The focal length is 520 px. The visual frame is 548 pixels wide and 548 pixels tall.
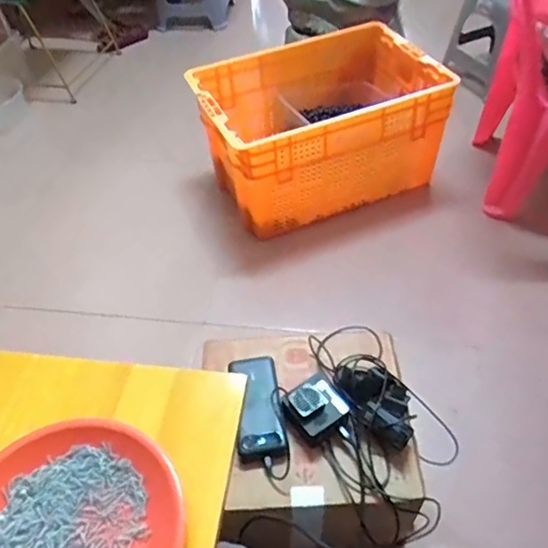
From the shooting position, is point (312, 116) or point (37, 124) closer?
point (312, 116)

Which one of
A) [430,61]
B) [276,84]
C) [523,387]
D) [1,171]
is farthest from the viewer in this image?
[1,171]

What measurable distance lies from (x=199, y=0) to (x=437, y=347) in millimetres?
1960

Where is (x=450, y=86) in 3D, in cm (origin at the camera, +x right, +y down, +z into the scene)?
(43.6, -46.2, 128.9)

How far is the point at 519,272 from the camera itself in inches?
50.14

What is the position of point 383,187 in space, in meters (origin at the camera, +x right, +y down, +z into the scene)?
(0.295, -0.233, 1.401)

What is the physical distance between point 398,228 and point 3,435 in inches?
44.50

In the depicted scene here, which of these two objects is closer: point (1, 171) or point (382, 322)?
point (382, 322)

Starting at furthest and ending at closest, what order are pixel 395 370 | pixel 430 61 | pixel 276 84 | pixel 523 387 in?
pixel 276 84
pixel 430 61
pixel 523 387
pixel 395 370

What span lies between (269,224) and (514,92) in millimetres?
725

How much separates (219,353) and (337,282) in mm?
645

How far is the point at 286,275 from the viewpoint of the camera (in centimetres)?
145.0

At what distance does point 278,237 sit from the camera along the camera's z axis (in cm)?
139.2

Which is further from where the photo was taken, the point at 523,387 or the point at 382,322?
the point at 382,322

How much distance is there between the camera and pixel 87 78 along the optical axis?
2.18 metres

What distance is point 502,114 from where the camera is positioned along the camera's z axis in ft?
4.86

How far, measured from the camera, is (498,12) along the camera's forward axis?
1610mm

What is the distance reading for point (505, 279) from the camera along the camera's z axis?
1296mm

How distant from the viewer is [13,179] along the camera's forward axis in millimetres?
2144

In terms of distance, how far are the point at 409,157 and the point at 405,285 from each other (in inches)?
13.28

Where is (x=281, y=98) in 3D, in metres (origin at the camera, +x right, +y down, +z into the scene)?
(0.021, -0.497, 1.477)

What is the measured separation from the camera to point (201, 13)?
7.757 ft

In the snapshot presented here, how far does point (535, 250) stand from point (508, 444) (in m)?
0.46
